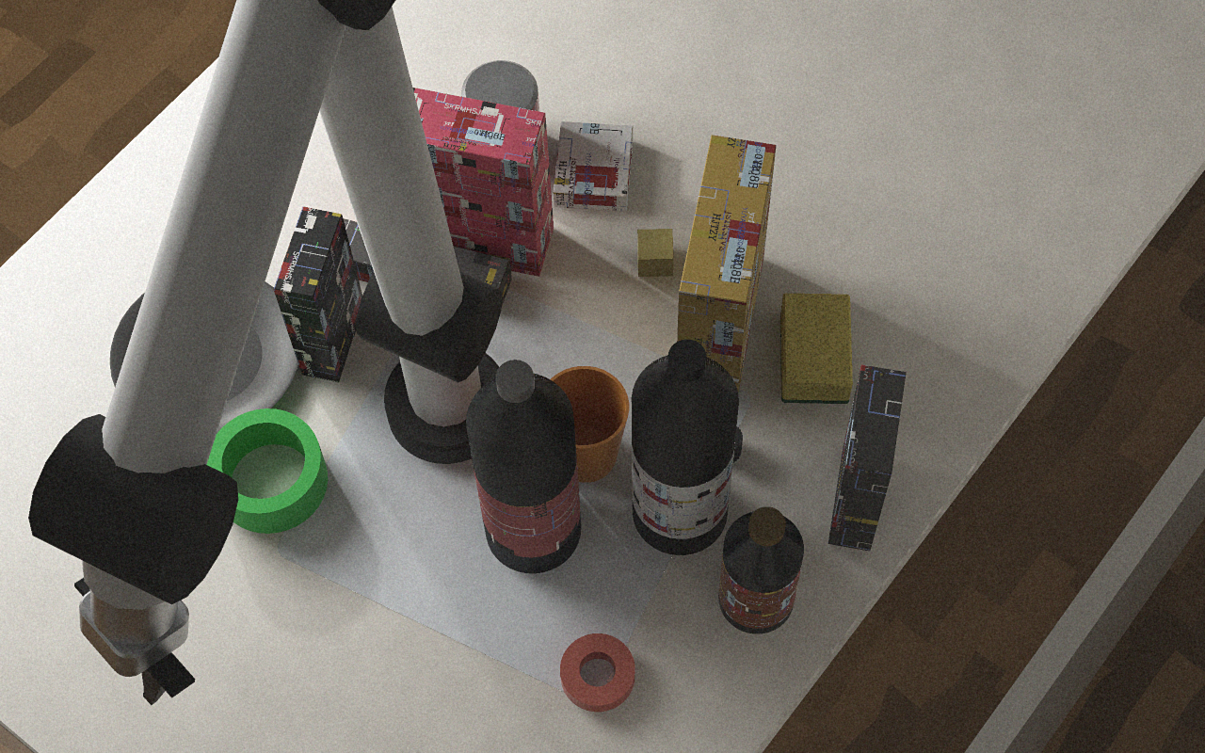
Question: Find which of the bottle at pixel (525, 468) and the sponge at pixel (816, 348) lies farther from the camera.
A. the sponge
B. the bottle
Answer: A

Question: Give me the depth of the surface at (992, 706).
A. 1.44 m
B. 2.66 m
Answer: B

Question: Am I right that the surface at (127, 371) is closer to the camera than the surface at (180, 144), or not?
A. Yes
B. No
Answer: A

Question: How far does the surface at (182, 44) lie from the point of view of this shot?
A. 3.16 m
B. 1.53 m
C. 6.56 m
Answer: A

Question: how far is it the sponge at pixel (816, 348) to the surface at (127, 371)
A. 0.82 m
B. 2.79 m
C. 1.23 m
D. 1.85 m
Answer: A

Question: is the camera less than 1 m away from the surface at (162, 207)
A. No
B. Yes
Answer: A

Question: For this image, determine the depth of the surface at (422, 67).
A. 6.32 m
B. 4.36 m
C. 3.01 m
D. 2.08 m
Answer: D

